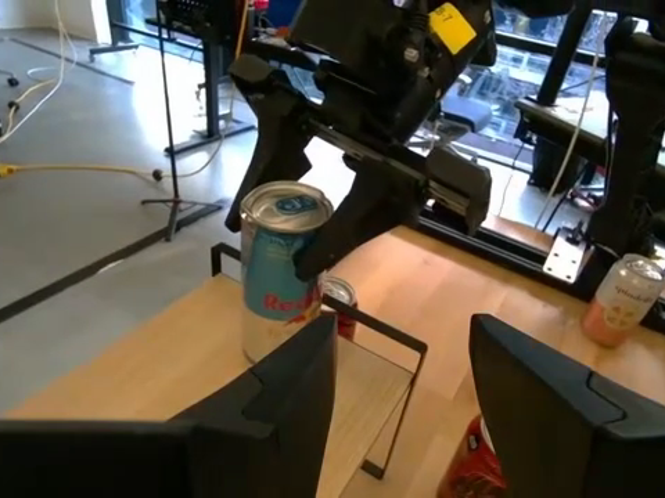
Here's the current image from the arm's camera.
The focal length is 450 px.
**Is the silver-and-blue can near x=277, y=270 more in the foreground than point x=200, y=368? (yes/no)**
yes

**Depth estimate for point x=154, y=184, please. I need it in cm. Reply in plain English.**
The camera sees point x=154, y=184 at a depth of 257.2cm.

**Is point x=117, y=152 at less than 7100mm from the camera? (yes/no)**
yes

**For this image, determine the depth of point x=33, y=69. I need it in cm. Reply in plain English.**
The distance between the lens and point x=33, y=69 is 381.2cm.

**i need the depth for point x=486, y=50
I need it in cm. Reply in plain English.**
The camera sees point x=486, y=50 at a depth of 26.8cm.

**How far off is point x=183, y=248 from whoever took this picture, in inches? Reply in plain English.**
Looking through the camera, point x=183, y=248 is about 83.3in away.

